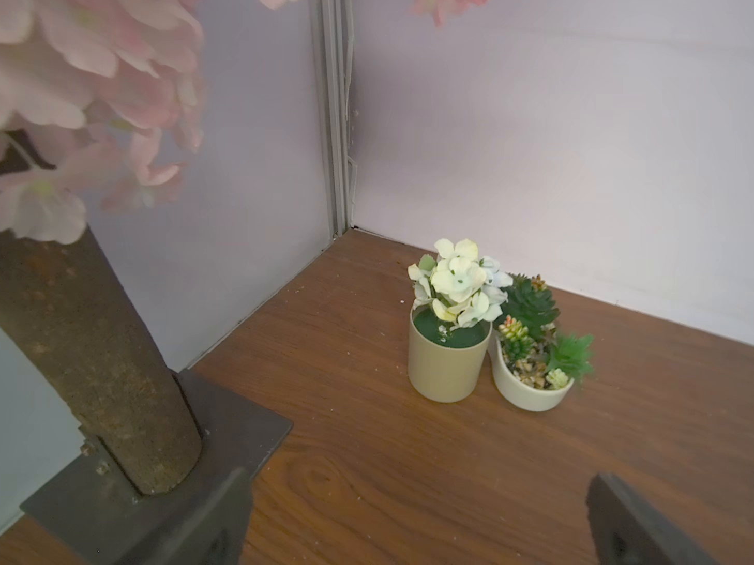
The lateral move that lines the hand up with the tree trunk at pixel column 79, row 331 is 0.170 metres to the left.
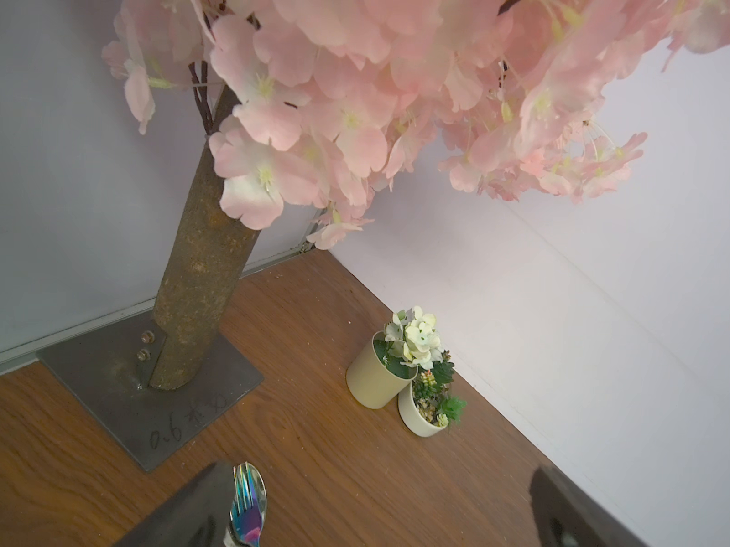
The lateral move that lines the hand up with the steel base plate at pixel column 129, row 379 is 0.241 metres to the left.
